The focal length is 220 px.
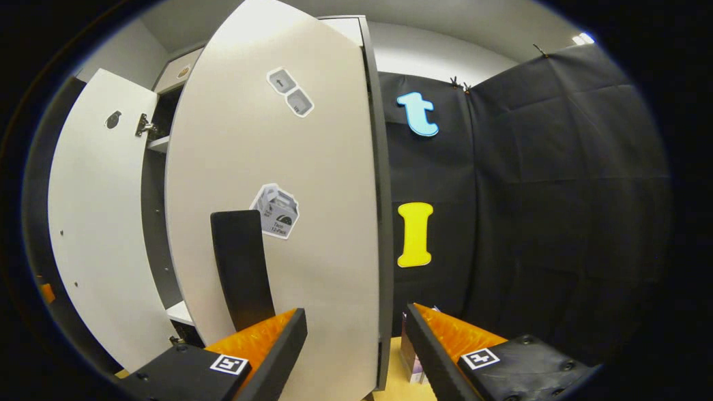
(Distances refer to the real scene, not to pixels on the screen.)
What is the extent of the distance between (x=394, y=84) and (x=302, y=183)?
3.490 feet

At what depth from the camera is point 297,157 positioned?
27.7 centimetres

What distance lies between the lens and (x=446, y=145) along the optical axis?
1.037m

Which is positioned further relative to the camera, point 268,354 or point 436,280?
point 436,280

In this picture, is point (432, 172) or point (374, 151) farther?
point (432, 172)

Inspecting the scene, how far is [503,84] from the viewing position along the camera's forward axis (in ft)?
2.548

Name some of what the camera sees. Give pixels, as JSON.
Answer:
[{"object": "black handle", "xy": [241, 268]}]

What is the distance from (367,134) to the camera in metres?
0.306

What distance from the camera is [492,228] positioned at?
920 millimetres

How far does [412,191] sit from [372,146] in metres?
0.725

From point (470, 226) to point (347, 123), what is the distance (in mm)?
993

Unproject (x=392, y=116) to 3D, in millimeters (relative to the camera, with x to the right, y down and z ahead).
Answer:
(180, -471, 1000)

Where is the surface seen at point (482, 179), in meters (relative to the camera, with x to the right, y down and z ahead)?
(0.656, -0.130, 1.003)

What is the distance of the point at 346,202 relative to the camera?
0.295m

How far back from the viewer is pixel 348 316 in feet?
0.957

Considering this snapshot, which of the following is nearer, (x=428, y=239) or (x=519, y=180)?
(x=519, y=180)

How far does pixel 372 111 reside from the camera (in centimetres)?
31.1

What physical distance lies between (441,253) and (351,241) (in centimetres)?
85.7
